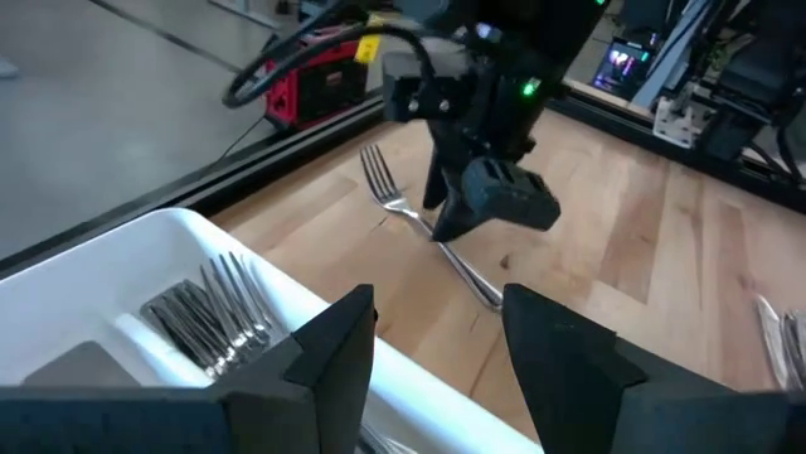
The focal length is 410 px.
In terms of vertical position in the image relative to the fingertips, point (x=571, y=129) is further up.
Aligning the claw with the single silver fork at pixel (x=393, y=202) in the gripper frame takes 2 cm to the left and 5 cm down.
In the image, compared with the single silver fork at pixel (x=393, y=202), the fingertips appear lower.
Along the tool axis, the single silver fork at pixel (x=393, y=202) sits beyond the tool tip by 27 cm.
